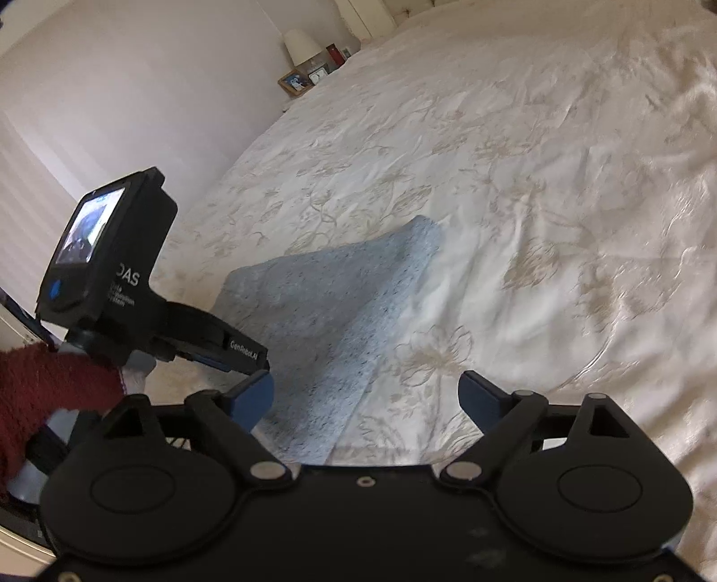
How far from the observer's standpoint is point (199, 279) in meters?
0.61

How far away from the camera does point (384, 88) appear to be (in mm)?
774

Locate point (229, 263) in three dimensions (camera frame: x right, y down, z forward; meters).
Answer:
(-0.254, -0.071, 0.576)

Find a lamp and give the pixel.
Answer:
(301, 45)

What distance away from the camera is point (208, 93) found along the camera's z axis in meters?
1.52

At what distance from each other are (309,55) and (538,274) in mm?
2204

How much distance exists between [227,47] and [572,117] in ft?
6.92

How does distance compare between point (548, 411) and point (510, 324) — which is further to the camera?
point (510, 324)

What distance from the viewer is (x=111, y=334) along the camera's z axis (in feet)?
0.47

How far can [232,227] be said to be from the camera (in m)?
0.68

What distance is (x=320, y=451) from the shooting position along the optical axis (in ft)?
0.86

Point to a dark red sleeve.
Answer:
(49, 389)

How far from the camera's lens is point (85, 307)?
11.4 cm

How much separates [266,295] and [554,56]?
746 mm

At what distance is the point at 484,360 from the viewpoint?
24.8 centimetres

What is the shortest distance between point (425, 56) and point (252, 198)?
68.9cm

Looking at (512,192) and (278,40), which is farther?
(278,40)

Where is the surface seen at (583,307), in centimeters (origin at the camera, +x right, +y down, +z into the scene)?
(16.9, 0.4, 22.3)
